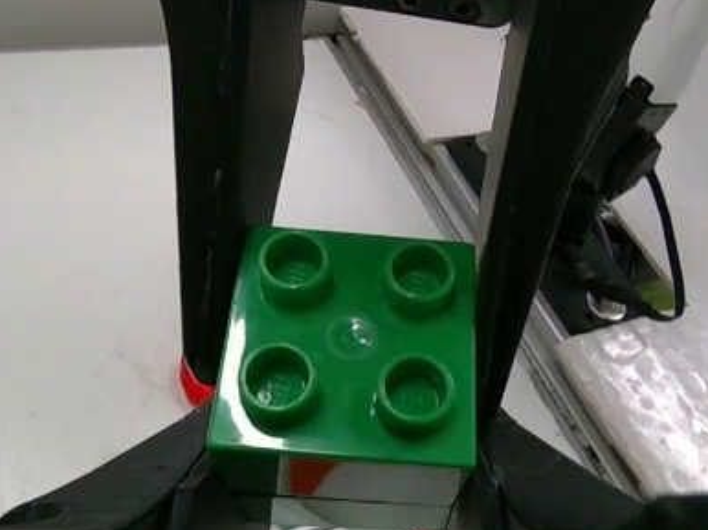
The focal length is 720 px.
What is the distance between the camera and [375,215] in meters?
0.527

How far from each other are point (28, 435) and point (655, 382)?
0.388 meters

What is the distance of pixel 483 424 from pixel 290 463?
30 millimetres

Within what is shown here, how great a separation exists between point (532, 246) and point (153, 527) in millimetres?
55

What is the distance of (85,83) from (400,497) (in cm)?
52.6

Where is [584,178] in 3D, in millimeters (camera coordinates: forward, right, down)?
(468, 151, -56)

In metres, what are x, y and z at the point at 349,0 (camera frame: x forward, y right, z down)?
(0.138, -0.001, -0.050)

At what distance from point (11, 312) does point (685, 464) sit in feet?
1.365

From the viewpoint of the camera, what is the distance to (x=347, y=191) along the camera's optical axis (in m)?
0.536

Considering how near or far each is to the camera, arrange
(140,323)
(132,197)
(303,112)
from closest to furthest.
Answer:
1. (140,323)
2. (132,197)
3. (303,112)

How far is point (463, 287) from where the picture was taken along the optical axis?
95 mm

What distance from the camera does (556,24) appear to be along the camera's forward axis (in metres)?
0.082

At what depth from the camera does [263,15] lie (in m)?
0.090

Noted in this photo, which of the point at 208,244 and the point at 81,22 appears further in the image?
the point at 81,22

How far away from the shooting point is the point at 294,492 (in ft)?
0.320

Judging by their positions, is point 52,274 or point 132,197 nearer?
point 52,274

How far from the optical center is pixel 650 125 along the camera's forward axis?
1.446 feet

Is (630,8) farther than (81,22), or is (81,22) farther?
(81,22)

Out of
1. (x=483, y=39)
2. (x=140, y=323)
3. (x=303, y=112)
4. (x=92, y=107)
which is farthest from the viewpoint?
(x=483, y=39)

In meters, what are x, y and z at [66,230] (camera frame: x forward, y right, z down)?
(0.456, -0.179, -0.021)

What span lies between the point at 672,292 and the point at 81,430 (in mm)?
429

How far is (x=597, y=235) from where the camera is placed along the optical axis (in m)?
0.556

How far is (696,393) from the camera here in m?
0.480
